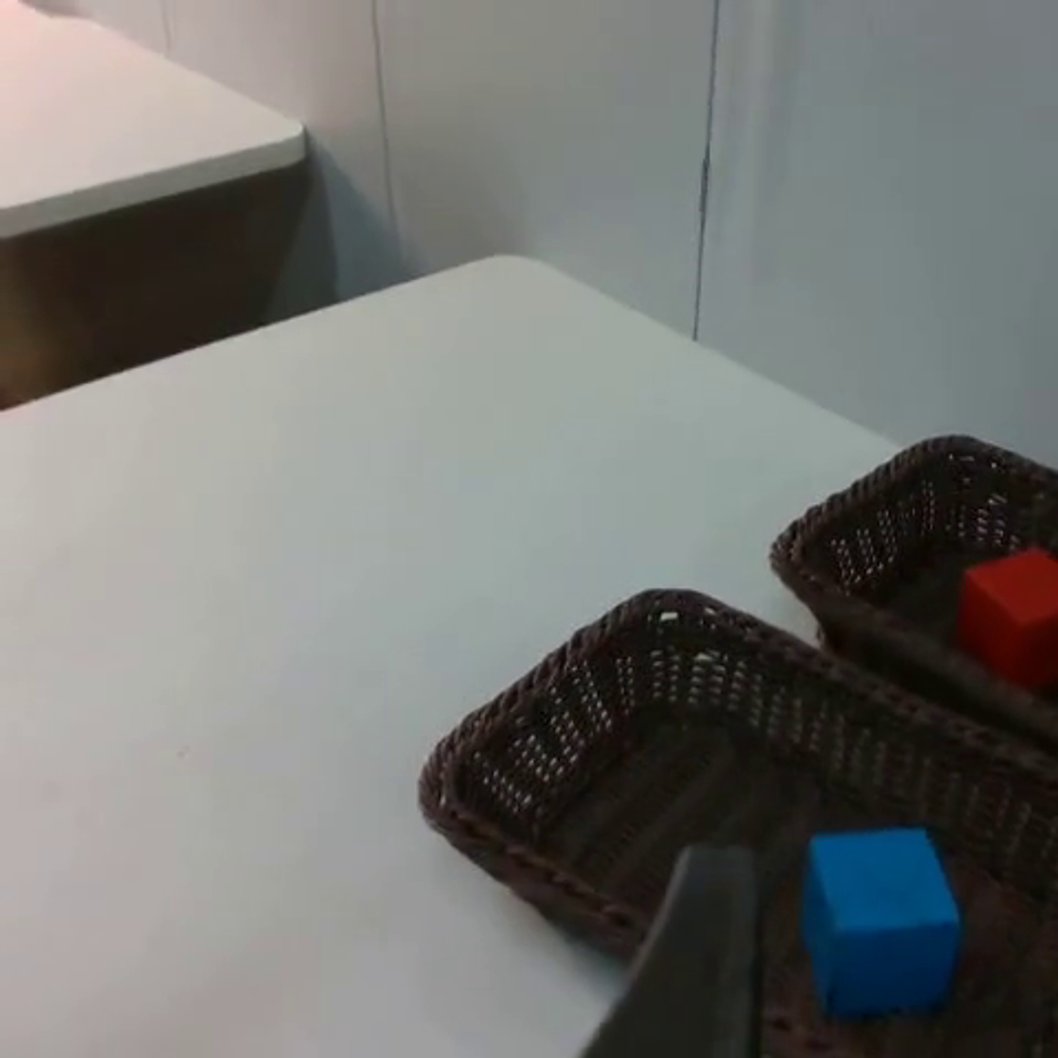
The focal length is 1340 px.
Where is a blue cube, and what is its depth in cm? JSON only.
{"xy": [878, 902], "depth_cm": 51.7}
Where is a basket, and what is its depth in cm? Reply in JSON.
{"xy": [684, 726], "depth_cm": 66.2}
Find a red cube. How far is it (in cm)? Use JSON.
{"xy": [1026, 607], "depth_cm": 66.7}
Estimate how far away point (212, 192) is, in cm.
143.1
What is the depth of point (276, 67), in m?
1.296
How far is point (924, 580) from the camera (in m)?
0.767
